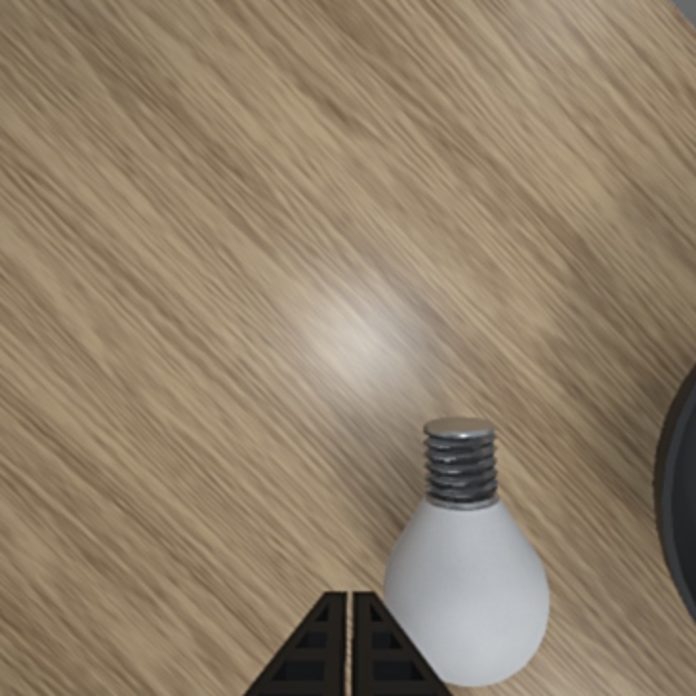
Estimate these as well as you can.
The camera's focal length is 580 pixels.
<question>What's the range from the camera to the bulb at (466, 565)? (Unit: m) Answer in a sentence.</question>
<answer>From the lens, the bulb at (466, 565) is about 0.187 m away.</answer>
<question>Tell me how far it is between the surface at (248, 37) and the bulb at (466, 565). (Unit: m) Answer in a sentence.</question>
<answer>As the crow flies, the surface at (248, 37) to the bulb at (466, 565) is 0.206 m.</answer>
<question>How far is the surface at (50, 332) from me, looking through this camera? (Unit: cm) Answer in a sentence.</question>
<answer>Relative to the camera, the surface at (50, 332) sits at a depth of 22.9 cm.</answer>
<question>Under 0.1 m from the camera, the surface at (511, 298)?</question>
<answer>no</answer>
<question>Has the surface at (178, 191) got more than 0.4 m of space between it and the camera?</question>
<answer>no</answer>
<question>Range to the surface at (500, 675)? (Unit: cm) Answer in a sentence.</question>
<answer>In camera coordinates, the surface at (500, 675) has a depth of 18.9 cm.</answer>
